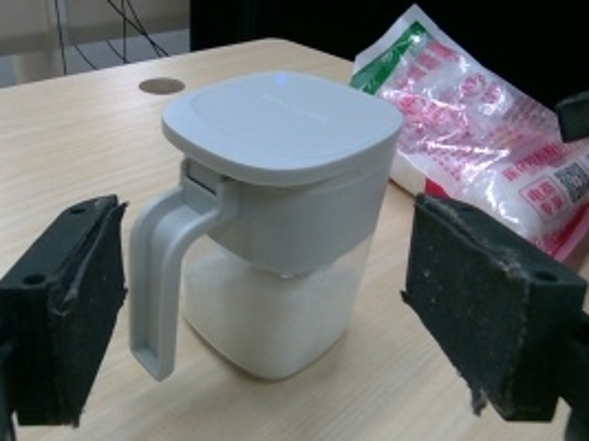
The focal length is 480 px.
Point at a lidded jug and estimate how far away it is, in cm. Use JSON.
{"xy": [270, 217], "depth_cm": 16.2}
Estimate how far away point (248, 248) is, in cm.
17.2
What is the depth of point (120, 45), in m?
1.702
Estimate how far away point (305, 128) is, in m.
0.169
